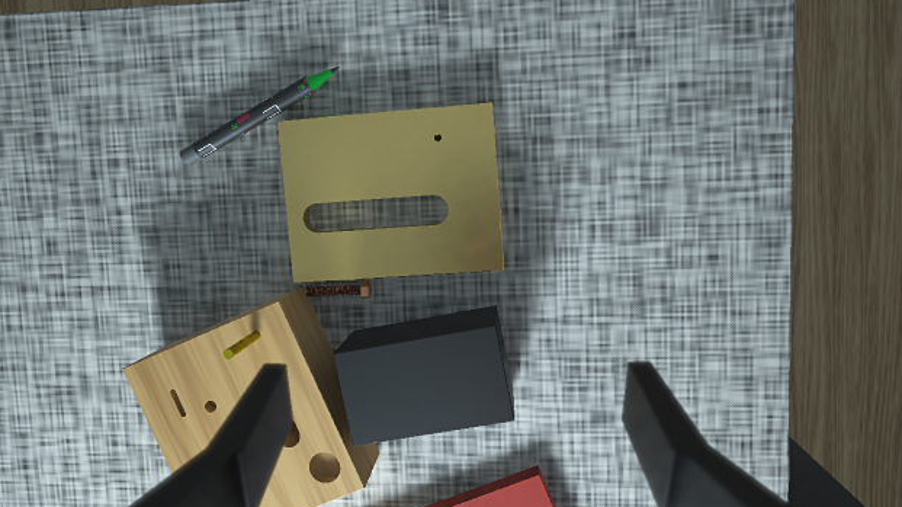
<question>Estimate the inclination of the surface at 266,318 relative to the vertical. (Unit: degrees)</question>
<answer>90°</answer>
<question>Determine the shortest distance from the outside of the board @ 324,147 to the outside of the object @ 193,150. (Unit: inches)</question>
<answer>0.2 inches</answer>
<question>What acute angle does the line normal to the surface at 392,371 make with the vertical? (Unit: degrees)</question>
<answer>0°</answer>
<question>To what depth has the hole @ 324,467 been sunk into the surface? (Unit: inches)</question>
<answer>0.3 inches</answer>
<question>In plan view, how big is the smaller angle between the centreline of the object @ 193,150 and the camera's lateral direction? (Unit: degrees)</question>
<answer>29°</answer>
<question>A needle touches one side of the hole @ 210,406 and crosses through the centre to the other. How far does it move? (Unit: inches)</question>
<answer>0.3 inches</answer>
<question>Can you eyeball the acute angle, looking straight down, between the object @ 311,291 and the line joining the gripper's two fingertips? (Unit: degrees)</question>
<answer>3°</answer>
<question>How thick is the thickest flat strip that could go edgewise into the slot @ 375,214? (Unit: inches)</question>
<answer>0.9 inches</answer>
